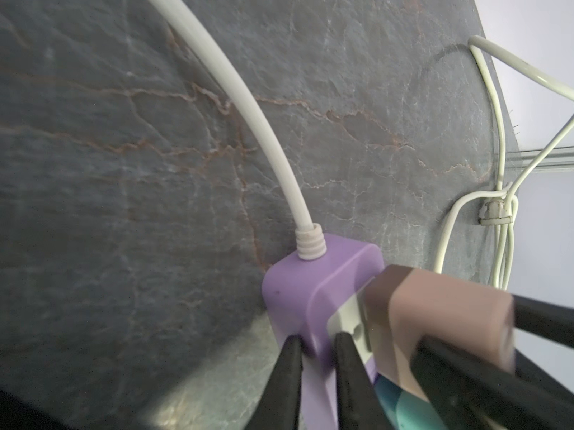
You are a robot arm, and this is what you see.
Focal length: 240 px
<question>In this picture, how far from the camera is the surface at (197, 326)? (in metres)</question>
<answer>0.095 metres, roughly.</answer>
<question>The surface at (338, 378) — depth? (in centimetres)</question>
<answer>Around 7.3 centimetres.</answer>
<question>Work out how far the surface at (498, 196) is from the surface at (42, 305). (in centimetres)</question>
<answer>Roughly 40.2 centimetres in a straight line.</answer>
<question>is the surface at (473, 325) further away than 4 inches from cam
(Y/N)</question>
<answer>N</answer>
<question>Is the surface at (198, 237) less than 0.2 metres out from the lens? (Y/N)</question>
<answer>Y</answer>
